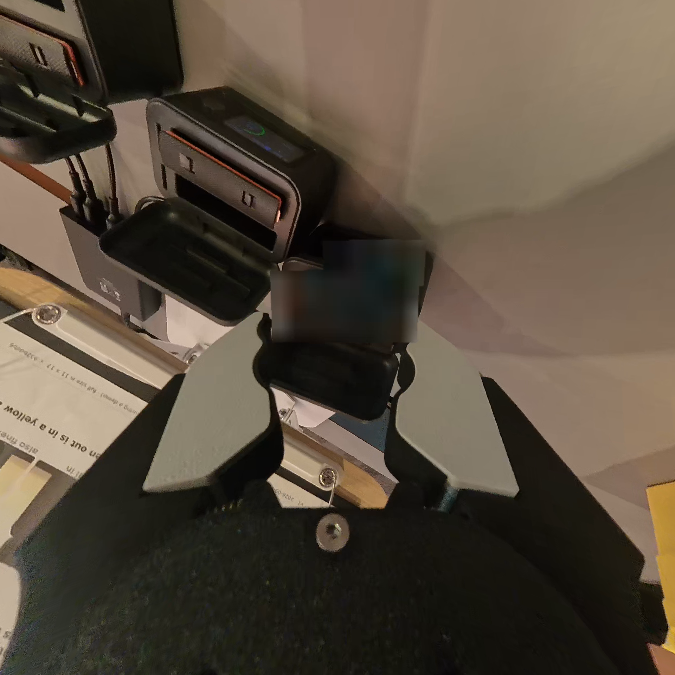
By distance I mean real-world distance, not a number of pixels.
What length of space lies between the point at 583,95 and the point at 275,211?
0.124m

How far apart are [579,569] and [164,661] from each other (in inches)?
2.56

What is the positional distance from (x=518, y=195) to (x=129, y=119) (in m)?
0.231

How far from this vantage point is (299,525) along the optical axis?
0.164ft

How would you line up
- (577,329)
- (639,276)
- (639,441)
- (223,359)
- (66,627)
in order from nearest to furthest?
(66,627) < (223,359) < (639,276) < (577,329) < (639,441)

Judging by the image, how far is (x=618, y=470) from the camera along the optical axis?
0.770 ft

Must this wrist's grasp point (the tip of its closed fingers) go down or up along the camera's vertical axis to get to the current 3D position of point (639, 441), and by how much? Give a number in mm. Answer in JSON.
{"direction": "down", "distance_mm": 85}

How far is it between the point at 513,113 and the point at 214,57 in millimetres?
142

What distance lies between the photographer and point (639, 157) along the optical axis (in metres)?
0.111

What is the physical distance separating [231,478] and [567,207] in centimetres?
17.1

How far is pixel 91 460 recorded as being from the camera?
16.7cm

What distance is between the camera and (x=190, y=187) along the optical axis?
0.473 feet

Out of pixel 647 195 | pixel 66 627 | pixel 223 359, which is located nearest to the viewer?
pixel 66 627

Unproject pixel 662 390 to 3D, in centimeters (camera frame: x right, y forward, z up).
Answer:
(19.9, 17.3, -3.3)

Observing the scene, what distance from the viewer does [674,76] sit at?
0.095 m

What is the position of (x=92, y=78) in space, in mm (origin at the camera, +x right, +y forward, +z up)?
(-101, 116, 106)

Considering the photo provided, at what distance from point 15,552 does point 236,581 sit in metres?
0.211

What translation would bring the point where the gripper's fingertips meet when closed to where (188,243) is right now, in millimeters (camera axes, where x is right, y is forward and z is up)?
(-80, 10, 42)

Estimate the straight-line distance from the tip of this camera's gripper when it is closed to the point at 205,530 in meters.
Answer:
0.106

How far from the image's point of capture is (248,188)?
0.393 feet

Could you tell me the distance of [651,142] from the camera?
0.107m

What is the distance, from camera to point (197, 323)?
313 millimetres

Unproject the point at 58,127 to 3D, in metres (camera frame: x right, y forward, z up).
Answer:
(-0.125, 0.126, 0.094)

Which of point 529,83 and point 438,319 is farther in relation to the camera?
point 438,319

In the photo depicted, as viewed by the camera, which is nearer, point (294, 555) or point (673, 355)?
point (294, 555)

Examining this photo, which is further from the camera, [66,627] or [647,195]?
[647,195]

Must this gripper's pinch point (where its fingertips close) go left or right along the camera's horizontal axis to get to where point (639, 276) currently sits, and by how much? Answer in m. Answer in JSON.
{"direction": "right", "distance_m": 0.148}
